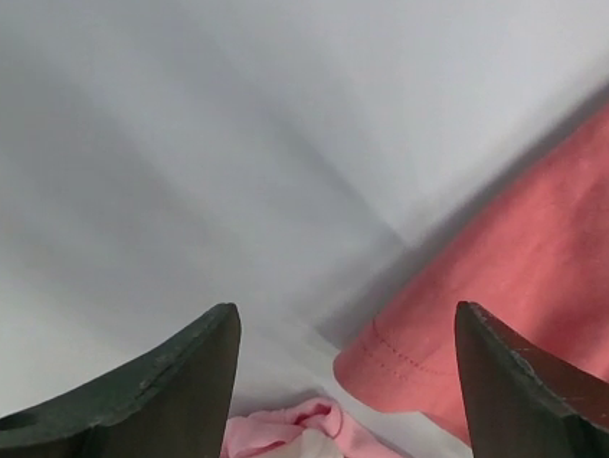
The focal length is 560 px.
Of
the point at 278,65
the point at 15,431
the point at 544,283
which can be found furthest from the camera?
the point at 544,283

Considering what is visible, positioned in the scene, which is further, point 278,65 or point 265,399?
point 265,399

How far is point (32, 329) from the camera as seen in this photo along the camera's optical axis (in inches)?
7.54

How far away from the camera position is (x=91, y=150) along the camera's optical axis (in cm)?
15.4

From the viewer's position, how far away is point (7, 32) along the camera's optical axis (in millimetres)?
139

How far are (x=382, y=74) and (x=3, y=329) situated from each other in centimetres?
14.8

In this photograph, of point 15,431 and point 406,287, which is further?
point 406,287

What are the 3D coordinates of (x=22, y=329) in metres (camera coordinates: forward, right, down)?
(0.192, -0.093, 0.033)

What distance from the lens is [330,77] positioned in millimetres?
139

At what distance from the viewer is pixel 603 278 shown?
160mm

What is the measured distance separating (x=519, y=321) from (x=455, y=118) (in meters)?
0.071

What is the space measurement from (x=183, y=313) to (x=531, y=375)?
122 millimetres

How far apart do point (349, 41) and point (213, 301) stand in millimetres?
91

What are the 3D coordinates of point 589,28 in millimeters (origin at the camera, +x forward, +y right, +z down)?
(128, 67, -47)

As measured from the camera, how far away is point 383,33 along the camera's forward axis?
0.434 ft

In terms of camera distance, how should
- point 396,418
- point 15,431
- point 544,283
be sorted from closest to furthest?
point 15,431, point 544,283, point 396,418

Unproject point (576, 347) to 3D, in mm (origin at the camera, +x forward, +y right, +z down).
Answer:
(171, 87, 38)

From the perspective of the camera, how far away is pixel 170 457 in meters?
0.095

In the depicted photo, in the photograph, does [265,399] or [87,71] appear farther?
[265,399]

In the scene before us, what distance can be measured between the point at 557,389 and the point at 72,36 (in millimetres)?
129

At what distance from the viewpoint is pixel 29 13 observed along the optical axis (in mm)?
136

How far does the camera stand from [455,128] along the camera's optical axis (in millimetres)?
144

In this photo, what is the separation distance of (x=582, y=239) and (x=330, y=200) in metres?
0.073
